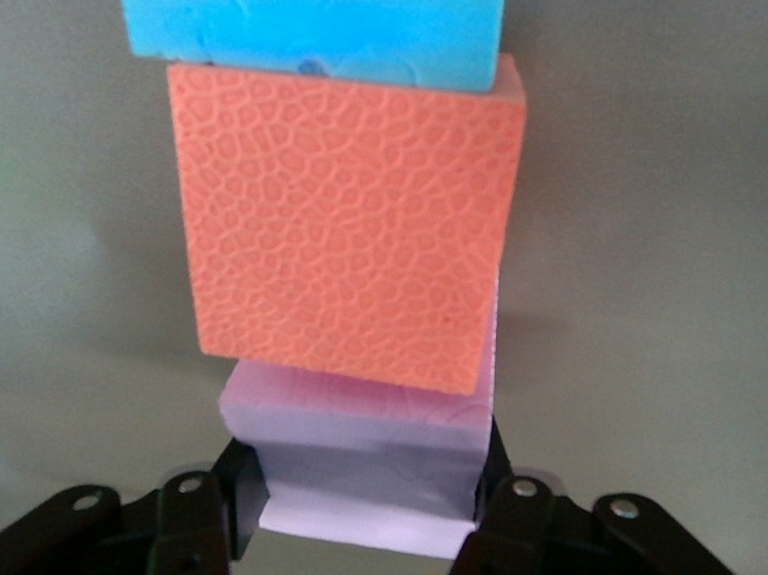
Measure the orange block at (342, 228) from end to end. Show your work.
True size ~ 6.0 cm
Endpoints: (185, 232), (505, 224)
Apparent size = sqrt((505 - 185)**2 + (232 - 224)**2) = 320 px
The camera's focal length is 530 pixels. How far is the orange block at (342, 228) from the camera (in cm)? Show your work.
Depth = focal length * true size / apparent size = 530 * 6.0 / 320 = 9.9 cm
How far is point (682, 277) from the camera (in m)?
0.16
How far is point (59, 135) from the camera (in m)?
0.17
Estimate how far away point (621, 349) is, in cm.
17.4
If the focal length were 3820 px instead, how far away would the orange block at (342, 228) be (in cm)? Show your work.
Depth = focal length * true size / apparent size = 3820 * 6.0 / 320 = 71.6 cm
